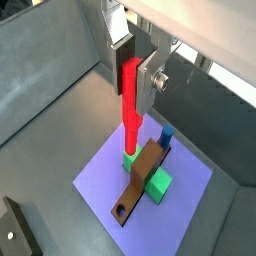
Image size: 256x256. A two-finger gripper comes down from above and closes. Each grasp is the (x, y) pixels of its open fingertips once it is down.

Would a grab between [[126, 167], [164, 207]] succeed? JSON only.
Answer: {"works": true}

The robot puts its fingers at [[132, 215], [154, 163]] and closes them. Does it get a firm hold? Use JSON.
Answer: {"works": false, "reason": "finger_hits_object"}

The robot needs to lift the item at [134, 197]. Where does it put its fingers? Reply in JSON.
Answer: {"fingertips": [[140, 148], [160, 202]]}

